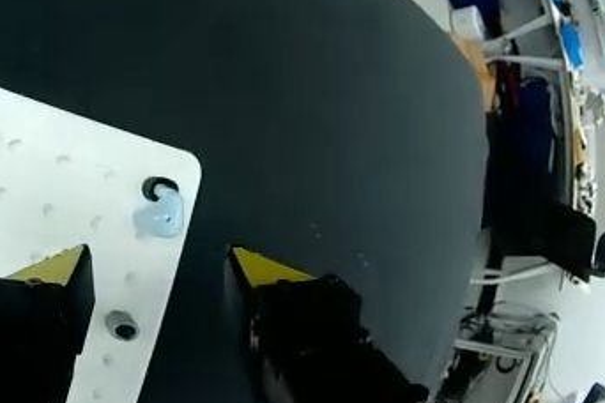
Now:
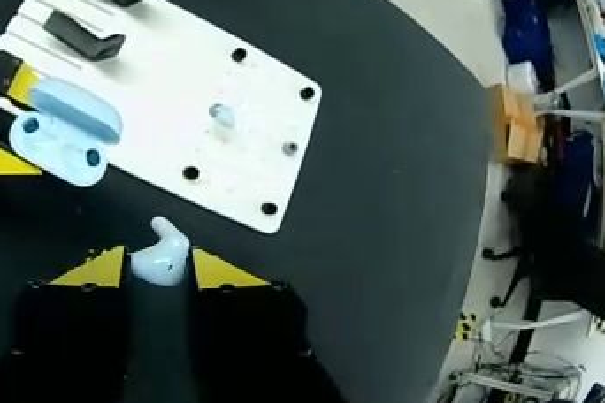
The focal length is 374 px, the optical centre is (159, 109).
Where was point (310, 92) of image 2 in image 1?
[168, 184]
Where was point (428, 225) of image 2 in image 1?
[407, 315]
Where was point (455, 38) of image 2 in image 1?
out of view
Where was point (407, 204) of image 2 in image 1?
[377, 305]
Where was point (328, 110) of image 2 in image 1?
[220, 200]
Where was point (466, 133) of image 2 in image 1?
[459, 150]
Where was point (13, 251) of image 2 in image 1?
out of view
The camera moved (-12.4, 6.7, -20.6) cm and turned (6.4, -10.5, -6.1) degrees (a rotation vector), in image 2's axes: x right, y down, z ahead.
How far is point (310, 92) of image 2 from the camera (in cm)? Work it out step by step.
In image 1: (168, 184)
Lens distortion: too large to triangulate
Depth ≈ 34.8 cm
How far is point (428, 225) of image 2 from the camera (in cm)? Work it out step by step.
In image 1: (407, 315)
Lens distortion: too large to triangulate
Depth ≈ 36.9 cm
